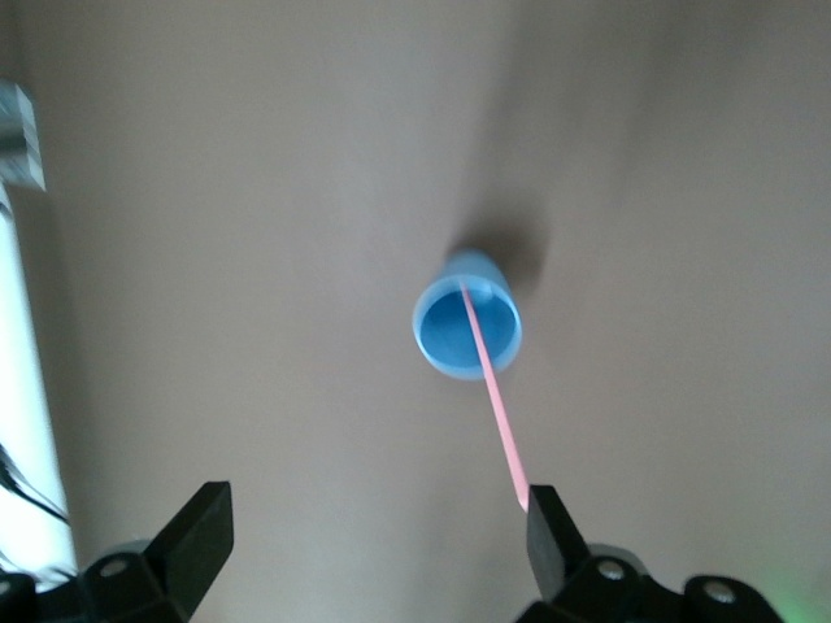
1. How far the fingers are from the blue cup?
About 26.7 centimeters.
